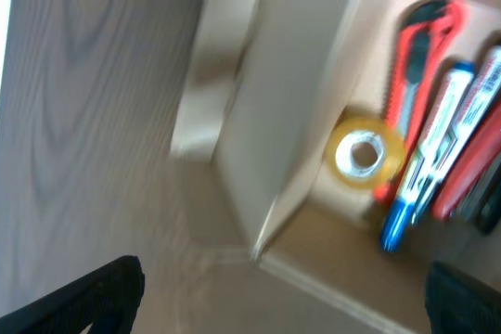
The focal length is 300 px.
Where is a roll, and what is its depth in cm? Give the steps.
Location: (365, 152)
Endpoints: (342, 182), (386, 125)
Size in the image = sqrt((386 - 342)**2 + (182 - 125)**2) = 72 px
Real size ~ 5.3 cm
Distance from the camera = focal length * real size / size in the image = 300 * 5.3 / 72 = 22.1 cm
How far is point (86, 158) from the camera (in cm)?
34.8
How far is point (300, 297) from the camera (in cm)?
29.4
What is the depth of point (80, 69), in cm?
32.0
